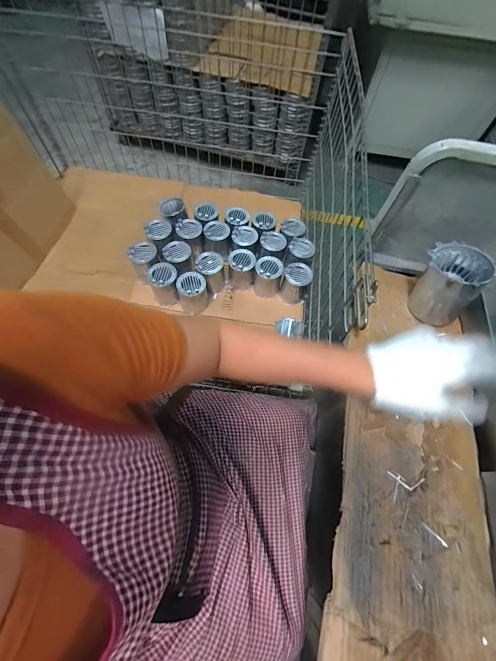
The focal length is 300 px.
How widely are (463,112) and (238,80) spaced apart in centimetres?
117.6

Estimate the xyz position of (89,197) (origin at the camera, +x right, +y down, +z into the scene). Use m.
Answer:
(-0.718, -0.602, 1.339)

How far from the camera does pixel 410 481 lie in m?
0.420

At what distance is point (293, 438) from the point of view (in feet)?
2.090

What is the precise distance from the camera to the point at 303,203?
1.369 metres

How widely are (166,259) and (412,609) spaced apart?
92.5 centimetres

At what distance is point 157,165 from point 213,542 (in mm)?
1972

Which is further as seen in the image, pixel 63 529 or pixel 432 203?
pixel 432 203

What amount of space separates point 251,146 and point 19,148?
1.066 metres

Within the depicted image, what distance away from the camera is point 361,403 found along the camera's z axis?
1.505 ft

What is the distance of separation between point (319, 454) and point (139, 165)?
192.6 centimetres

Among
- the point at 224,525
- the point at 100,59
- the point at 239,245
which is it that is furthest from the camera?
the point at 100,59

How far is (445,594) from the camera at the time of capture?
0.367m

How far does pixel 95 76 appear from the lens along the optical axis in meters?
1.290

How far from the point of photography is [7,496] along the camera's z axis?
162 mm

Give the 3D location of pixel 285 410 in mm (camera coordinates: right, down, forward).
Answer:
(82, 175, 648)

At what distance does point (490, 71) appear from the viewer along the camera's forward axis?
1353 mm

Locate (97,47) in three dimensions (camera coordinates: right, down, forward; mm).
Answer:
(-626, -1178, 1229)

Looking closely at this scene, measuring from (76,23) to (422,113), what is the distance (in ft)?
5.438

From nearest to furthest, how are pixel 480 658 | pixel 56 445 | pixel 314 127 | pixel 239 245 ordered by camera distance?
pixel 56 445 → pixel 480 658 → pixel 239 245 → pixel 314 127

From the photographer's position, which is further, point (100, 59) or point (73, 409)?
point (100, 59)

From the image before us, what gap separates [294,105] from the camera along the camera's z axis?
134.3 cm
